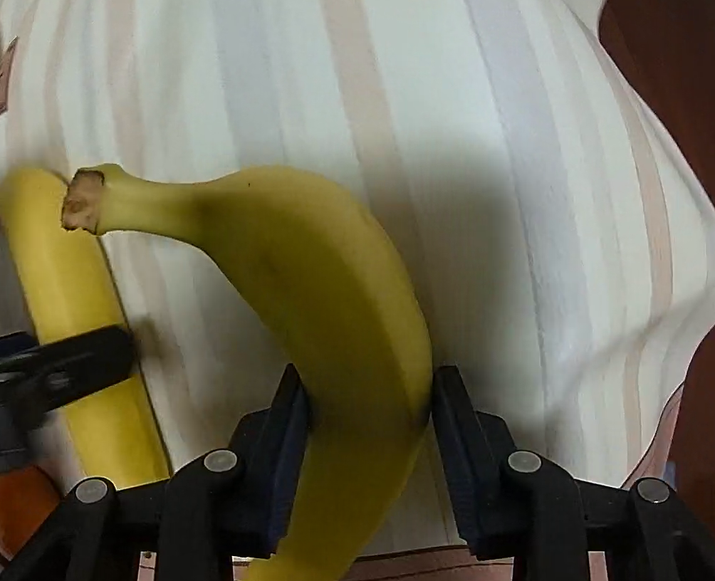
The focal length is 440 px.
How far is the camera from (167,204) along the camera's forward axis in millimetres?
90

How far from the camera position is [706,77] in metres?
0.731

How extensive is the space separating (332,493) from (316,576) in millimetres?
34

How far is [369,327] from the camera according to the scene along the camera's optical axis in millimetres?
92

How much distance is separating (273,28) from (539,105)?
0.070 meters

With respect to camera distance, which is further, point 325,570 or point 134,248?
point 134,248

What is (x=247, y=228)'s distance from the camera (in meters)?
0.088

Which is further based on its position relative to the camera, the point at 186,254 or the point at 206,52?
the point at 186,254

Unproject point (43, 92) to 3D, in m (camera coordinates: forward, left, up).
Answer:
(0.128, 0.125, 0.075)

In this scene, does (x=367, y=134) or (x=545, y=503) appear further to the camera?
(x=367, y=134)

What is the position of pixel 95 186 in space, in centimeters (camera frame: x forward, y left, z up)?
(8.8, 6.2, 2.3)

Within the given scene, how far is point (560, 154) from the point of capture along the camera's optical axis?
96 mm

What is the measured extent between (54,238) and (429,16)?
0.467 feet

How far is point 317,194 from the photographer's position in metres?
0.089

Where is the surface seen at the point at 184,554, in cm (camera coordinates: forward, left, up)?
(5.6, 2.7, -4.2)

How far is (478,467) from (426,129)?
0.238 feet

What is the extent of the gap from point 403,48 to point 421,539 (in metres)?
0.150

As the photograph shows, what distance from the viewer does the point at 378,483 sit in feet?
0.333

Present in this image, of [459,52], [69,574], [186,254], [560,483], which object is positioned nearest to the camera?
[69,574]

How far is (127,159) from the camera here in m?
0.114

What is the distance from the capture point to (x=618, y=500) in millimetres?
66

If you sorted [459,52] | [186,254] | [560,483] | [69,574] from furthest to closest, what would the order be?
1. [186,254]
2. [459,52]
3. [560,483]
4. [69,574]

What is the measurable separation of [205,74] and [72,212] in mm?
50
